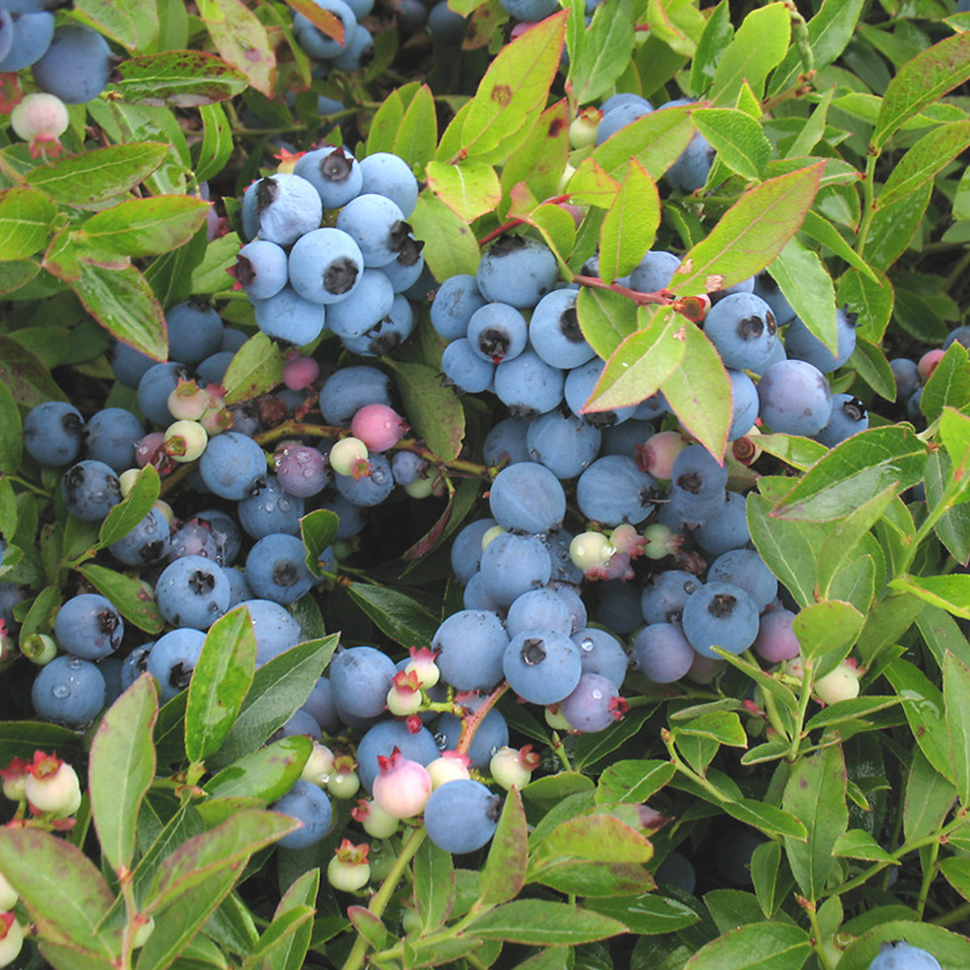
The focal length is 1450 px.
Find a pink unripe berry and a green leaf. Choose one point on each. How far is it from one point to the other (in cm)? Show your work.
Pink unripe berry: pixel (402, 786), depth ≈ 18.5 cm
Green leaf: pixel (123, 770), depth ≈ 17.1 cm
Difference in the image plane ≈ 3.2 cm
Depth difference = 18.5 − 17.1 = 1.4 cm
Distance = √(difference in the image plane² + depth difference²) = √(3.2² + 1.4²) = 3.5 cm
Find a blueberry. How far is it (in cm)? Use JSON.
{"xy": [69, 692], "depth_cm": 20.6}
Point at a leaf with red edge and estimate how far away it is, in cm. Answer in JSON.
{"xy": [750, 233], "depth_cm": 18.9}
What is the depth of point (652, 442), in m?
0.211
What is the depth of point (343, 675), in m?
0.201
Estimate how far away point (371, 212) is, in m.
0.209
